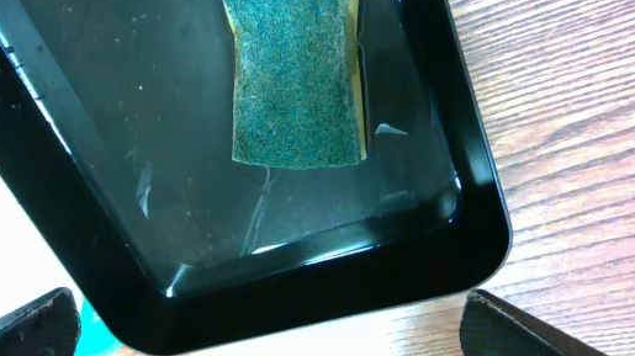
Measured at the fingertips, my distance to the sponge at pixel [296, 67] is 9 cm.
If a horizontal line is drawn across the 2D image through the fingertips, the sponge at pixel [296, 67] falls above it.
